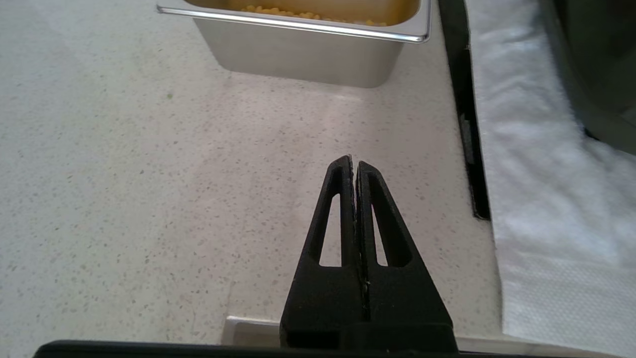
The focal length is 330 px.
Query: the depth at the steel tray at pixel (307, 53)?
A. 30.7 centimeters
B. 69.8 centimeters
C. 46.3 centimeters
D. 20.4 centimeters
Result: A. 30.7 centimeters
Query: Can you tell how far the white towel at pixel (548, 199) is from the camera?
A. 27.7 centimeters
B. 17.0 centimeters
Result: A. 27.7 centimeters
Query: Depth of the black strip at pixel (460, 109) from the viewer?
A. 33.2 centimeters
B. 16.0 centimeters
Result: A. 33.2 centimeters
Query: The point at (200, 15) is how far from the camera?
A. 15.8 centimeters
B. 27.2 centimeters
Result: B. 27.2 centimeters
